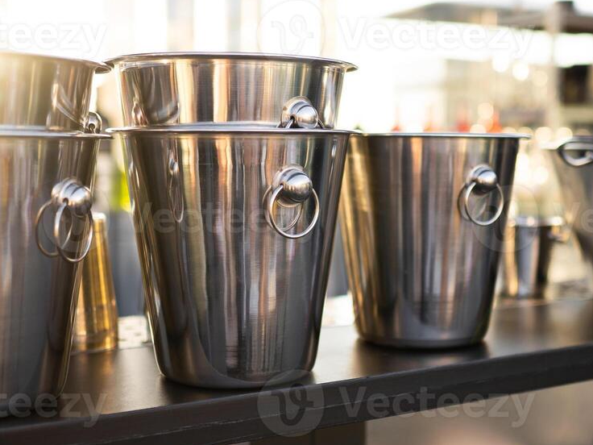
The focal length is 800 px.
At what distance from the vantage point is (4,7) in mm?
3943

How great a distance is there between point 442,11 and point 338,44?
2.21 ft

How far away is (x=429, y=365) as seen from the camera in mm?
814

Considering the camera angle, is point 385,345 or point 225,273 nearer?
point 225,273

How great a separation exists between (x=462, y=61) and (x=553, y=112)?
0.71 metres

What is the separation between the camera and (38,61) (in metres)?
0.63

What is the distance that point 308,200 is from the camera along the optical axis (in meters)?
0.70

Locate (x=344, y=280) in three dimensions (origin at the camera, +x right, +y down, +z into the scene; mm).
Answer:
(211, 252, 3474)

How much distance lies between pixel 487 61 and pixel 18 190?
4569mm

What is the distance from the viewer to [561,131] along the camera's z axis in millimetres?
4446

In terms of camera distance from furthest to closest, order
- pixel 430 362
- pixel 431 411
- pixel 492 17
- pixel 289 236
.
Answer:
pixel 492 17 → pixel 431 411 → pixel 430 362 → pixel 289 236

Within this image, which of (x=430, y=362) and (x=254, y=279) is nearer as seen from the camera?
(x=254, y=279)

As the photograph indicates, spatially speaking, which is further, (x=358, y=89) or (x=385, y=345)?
(x=358, y=89)

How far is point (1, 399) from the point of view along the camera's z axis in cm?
64

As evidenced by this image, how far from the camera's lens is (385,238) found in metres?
0.86

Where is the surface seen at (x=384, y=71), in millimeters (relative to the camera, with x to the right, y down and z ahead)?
(537, -913, 4838)

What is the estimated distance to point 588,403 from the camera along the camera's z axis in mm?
1196

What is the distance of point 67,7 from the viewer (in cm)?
416

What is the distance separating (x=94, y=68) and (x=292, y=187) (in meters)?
0.20

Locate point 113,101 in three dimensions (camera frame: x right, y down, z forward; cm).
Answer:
(-86, -56, 383)

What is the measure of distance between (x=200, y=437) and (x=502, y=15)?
168 inches

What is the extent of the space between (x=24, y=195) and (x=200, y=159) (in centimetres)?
14

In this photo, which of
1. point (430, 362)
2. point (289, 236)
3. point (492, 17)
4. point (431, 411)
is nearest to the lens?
point (289, 236)
